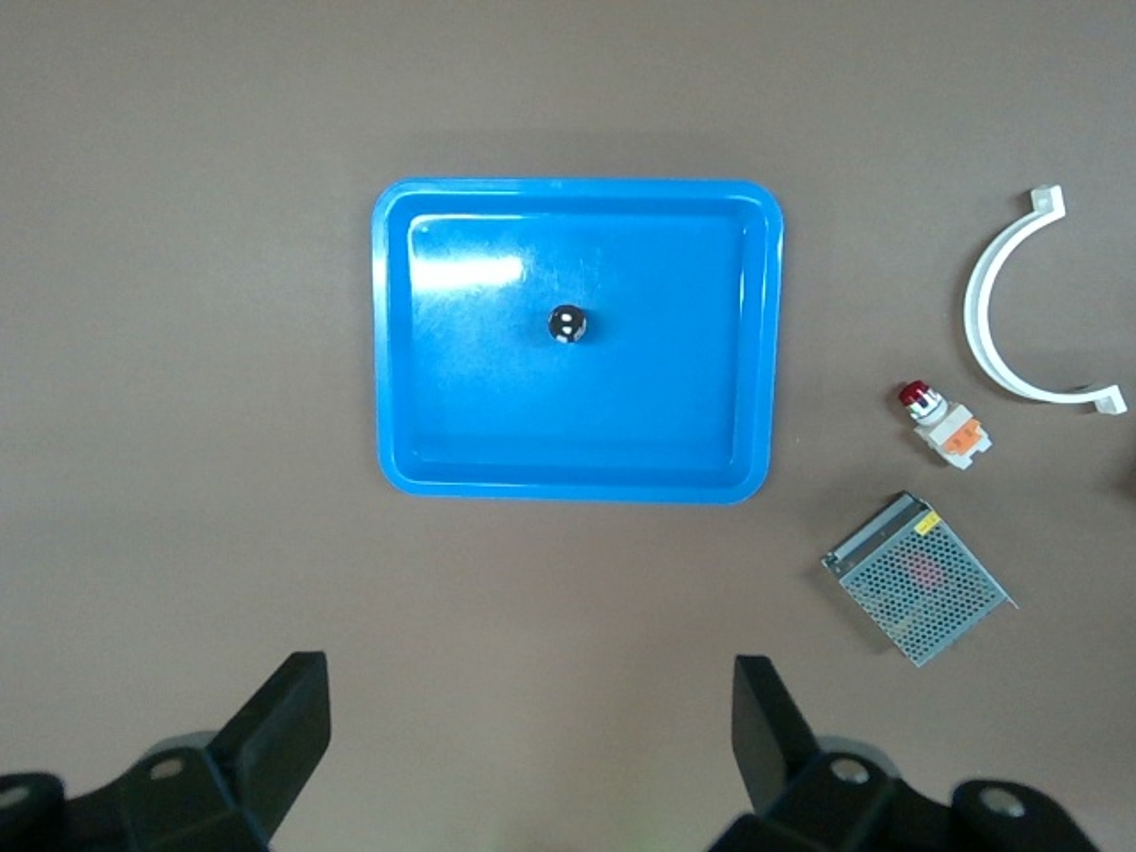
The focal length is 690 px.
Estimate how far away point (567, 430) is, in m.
0.609
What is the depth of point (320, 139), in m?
0.576
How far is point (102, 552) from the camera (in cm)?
64.4
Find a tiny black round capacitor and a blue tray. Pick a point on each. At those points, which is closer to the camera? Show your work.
Tiny black round capacitor: at (565, 320), depth ≈ 54.6 cm
Blue tray: at (648, 409), depth ≈ 60.4 cm
Depths: 54.6 < 60.4
Closer to the camera: tiny black round capacitor
